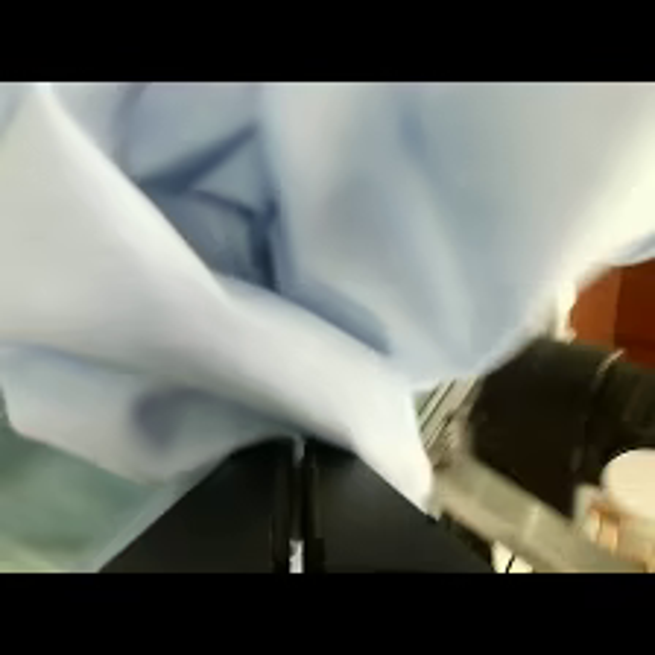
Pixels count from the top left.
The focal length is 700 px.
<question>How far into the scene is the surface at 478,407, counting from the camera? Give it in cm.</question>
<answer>Approximately 46.5 centimetres</answer>
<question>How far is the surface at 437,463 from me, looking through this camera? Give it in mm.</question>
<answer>Approximately 446 millimetres</answer>
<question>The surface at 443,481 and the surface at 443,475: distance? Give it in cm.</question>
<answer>Approximately 0.4 centimetres</answer>
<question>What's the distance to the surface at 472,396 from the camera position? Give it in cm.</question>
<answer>Approximately 46.3 centimetres</answer>
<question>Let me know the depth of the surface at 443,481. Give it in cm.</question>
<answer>Approximately 44.3 centimetres</answer>
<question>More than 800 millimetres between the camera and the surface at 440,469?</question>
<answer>No</answer>
